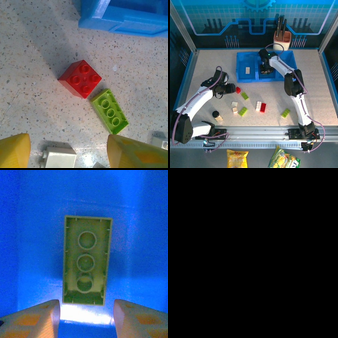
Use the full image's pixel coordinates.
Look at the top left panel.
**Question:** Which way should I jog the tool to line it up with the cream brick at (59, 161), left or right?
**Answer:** left

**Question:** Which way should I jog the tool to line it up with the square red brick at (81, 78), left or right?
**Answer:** right

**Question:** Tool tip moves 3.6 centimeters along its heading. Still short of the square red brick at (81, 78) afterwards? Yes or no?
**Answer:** Yes.

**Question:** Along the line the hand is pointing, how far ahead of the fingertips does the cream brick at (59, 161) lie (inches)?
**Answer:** 2.1

